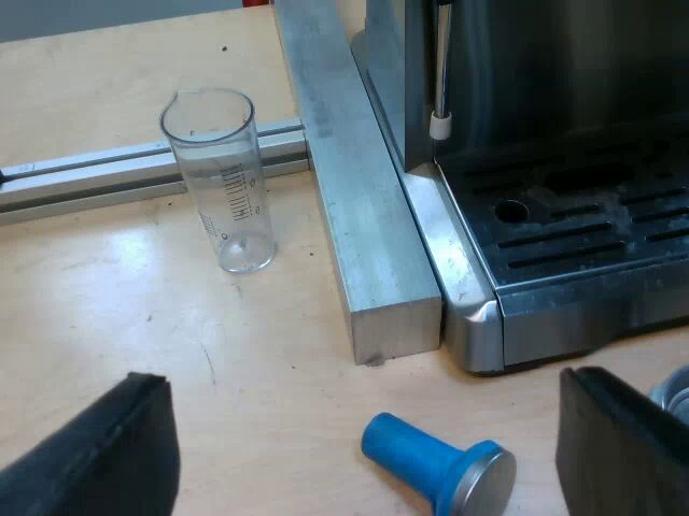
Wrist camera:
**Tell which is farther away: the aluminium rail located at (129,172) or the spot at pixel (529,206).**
the aluminium rail located at (129,172)

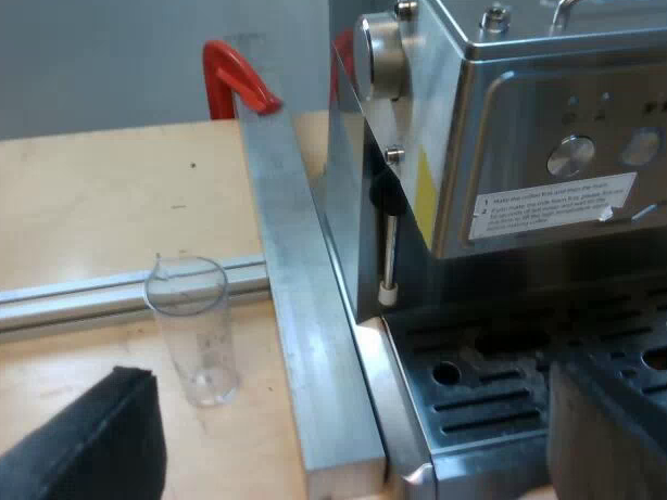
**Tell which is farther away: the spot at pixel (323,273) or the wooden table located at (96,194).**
the wooden table located at (96,194)

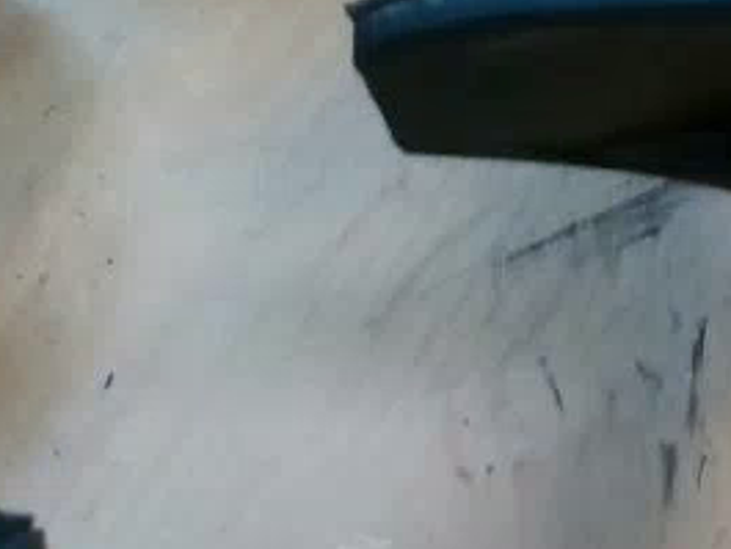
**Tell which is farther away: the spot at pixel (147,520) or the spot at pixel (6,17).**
the spot at pixel (6,17)

